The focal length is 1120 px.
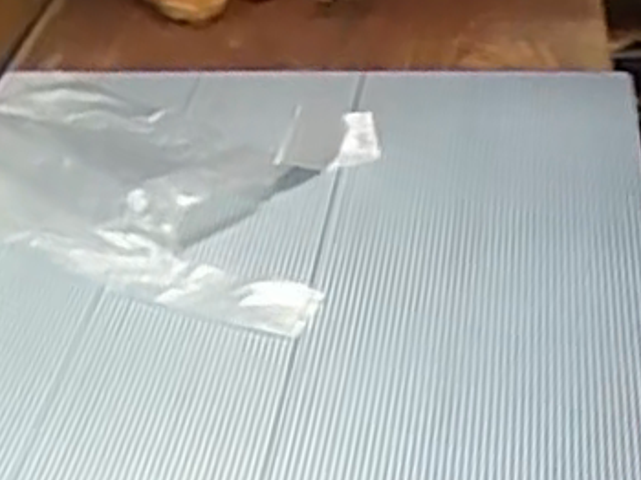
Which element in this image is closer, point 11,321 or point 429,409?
point 429,409

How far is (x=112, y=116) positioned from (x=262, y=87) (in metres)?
0.145

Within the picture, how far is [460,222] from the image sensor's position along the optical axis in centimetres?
86.6

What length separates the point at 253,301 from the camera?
809 mm

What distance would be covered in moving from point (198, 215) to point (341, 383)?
209 millimetres

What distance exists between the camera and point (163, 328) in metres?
0.812

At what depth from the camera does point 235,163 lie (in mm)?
904

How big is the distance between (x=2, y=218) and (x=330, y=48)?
42.6 cm

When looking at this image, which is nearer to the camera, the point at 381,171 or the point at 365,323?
the point at 365,323

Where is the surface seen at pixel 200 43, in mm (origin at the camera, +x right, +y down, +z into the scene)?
(-131, -215, 1242)

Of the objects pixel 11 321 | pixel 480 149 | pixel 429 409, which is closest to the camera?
pixel 429 409

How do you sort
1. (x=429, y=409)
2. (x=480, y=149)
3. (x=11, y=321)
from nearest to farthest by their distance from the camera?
(x=429, y=409) → (x=11, y=321) → (x=480, y=149)

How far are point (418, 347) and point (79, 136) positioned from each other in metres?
0.400

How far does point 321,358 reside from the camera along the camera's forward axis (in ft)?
2.503

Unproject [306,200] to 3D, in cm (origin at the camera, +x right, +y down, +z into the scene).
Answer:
(-1.1, -3.1, 90.5)

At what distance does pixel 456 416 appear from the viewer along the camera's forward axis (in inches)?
29.48

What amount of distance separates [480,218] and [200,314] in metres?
0.228

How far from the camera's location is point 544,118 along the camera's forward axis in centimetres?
96.9

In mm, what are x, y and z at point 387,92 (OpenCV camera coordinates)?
(60, -131, 1012)

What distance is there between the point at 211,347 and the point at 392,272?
0.146 m

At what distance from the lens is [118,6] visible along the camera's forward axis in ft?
4.361

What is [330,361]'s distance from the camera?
76.1 cm

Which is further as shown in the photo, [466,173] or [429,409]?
[466,173]
